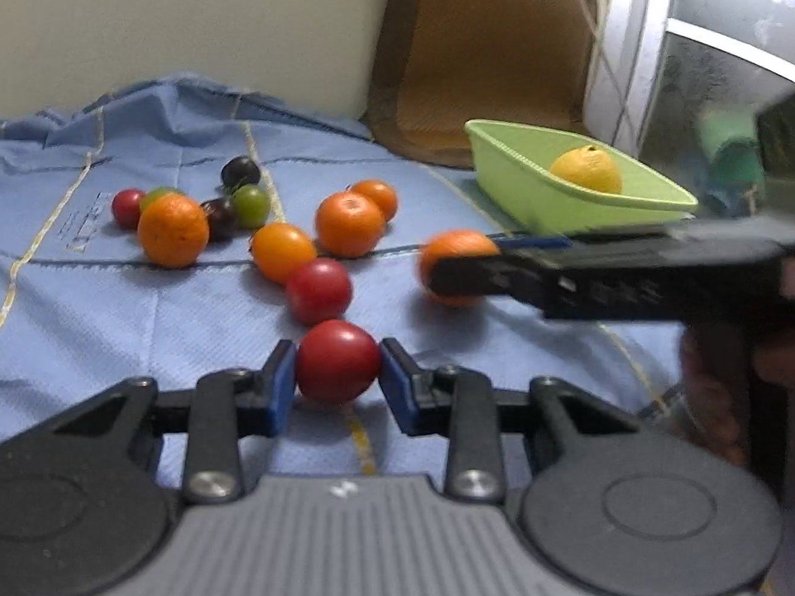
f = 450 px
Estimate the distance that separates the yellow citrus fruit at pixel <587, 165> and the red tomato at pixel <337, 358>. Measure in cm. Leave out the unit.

28

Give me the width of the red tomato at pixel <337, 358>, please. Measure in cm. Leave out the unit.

3

